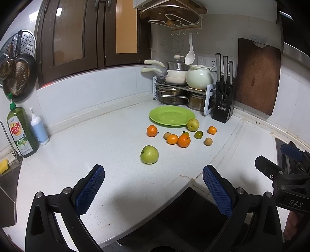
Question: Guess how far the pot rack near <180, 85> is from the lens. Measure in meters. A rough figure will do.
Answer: Estimated at 0.66 meters.

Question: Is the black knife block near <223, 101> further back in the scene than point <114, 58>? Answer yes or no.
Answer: No

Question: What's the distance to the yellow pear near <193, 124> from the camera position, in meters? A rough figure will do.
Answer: Depth: 0.45 meters.

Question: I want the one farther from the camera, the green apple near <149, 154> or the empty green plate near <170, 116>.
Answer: The empty green plate is the more distant one.

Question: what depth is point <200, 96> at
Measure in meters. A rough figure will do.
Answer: I'd estimate 0.61 meters.

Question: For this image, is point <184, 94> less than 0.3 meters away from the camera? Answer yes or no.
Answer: No

